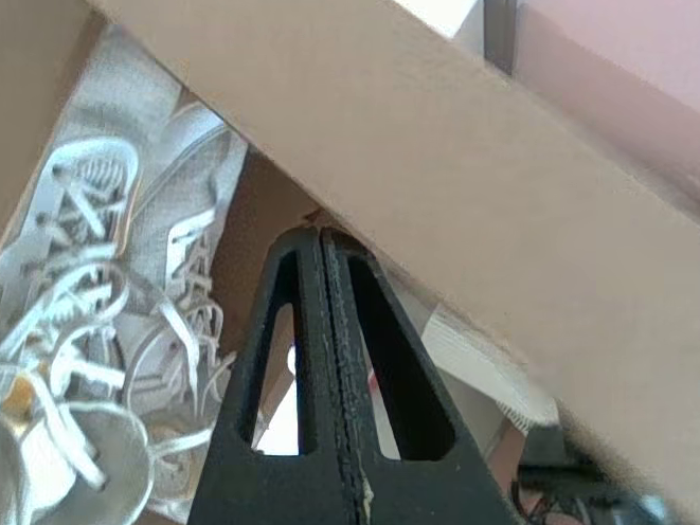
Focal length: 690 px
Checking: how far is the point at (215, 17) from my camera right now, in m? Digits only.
0.149
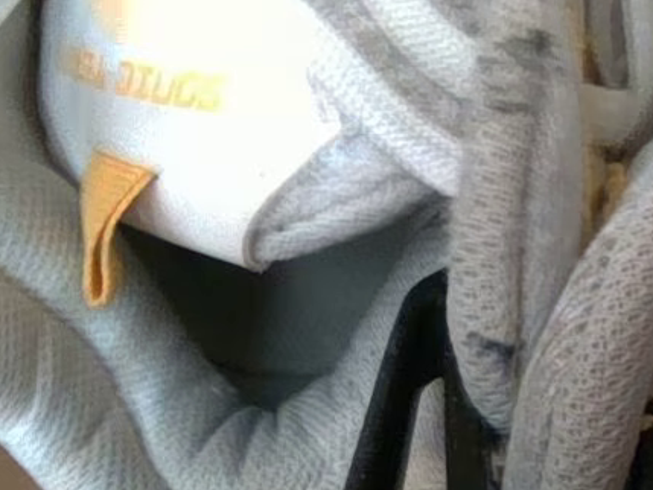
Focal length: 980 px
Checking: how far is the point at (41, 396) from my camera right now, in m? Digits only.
0.141
